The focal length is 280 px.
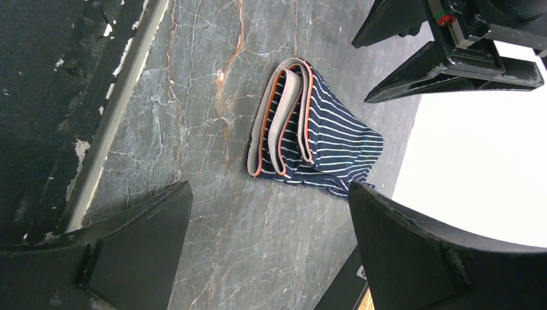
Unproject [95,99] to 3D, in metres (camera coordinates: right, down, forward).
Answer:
(-0.069, -0.022, 0.107)

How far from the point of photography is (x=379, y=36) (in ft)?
0.841

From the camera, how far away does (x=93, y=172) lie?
0.113 m

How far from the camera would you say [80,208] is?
112 millimetres

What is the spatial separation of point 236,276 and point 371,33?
9.40 inches

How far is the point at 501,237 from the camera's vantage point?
23.58 inches

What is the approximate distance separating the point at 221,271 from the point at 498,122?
2.419 ft

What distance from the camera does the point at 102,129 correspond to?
0.368ft

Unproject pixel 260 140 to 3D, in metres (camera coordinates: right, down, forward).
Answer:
(-0.008, -0.010, 0.189)

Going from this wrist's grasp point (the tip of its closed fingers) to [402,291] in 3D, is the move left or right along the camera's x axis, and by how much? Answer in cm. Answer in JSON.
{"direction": "right", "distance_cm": 4.3}

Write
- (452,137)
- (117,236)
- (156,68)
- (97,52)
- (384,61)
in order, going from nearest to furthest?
(117,236) → (97,52) → (156,68) → (384,61) → (452,137)

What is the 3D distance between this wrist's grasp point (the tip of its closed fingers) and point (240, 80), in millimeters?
68

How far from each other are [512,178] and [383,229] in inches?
27.80

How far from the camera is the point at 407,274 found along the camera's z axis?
8.5cm

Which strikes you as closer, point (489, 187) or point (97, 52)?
point (97, 52)

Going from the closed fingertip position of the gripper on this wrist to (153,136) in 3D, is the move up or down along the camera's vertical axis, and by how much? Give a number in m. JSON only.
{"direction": "up", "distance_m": 0.026}

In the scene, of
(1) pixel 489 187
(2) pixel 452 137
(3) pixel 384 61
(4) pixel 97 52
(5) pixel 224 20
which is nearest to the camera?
(4) pixel 97 52

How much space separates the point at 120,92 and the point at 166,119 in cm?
2.5

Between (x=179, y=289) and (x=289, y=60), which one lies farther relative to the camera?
(x=289, y=60)

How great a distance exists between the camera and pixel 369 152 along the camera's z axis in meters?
0.353

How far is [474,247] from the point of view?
62 millimetres

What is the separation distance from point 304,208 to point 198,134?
166 mm

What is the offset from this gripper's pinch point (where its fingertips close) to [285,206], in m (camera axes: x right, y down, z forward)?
(0.014, 0.029, 0.102)

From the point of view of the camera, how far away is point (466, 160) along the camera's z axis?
661mm

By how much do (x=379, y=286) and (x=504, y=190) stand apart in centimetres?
69.4

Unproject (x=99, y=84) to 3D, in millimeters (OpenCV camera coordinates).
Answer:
(-67, -27, 107)

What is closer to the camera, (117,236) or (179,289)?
(117,236)
